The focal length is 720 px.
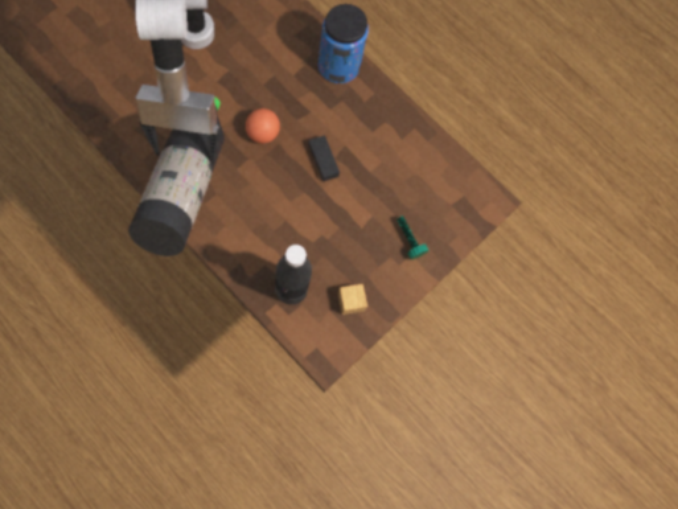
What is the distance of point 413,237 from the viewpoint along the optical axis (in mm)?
1344

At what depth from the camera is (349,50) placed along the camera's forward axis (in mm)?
1328

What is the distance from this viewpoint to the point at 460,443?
6.444ft

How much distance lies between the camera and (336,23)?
4.289 feet

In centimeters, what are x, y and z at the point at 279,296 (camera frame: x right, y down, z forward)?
(-10.8, 7.6, 129.1)

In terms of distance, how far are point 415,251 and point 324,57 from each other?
411mm

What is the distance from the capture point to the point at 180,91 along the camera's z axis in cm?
101.8

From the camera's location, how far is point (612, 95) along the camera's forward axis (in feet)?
7.563

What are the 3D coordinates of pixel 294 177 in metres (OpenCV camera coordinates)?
(-0.087, -0.148, 1.381)

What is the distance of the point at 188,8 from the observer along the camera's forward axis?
1.323 meters

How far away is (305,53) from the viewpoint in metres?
1.458

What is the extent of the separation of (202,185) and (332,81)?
441 mm

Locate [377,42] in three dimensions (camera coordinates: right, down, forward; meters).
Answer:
(0.119, -0.666, 2.284)

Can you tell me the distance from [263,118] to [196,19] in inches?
9.38

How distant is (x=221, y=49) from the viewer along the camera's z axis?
144.4cm
